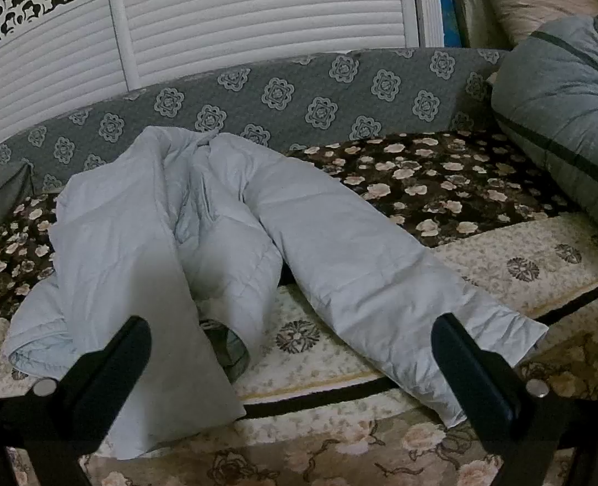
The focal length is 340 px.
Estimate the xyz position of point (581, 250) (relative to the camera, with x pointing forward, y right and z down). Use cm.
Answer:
(38.1, 42.1, 2.1)

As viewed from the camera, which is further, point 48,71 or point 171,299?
point 48,71

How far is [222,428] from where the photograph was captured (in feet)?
0.957

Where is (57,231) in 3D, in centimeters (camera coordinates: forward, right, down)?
(40.0, -34.3, -1.0)

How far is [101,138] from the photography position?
2.616 ft

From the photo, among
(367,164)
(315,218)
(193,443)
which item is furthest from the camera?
(367,164)

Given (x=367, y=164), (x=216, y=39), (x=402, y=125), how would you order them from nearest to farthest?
(x=367, y=164) < (x=402, y=125) < (x=216, y=39)

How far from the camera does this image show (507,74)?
1.867ft

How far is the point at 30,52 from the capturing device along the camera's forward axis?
0.830 metres

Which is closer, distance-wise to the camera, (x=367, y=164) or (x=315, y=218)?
(x=315, y=218)

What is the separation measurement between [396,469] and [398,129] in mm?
762

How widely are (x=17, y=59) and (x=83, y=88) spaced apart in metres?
0.364

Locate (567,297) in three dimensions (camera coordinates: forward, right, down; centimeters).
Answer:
(32.5, 33.3, 7.4)

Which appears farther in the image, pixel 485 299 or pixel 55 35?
pixel 55 35

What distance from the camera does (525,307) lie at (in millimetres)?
332

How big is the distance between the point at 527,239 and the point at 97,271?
564mm

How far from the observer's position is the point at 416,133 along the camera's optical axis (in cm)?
78.9

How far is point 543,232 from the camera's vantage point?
0.432m

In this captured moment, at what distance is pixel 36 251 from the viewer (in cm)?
60.3

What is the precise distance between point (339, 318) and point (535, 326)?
0.200m

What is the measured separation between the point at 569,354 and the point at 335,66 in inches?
30.51

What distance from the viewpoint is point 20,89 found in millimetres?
901

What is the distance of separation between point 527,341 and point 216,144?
0.618 meters
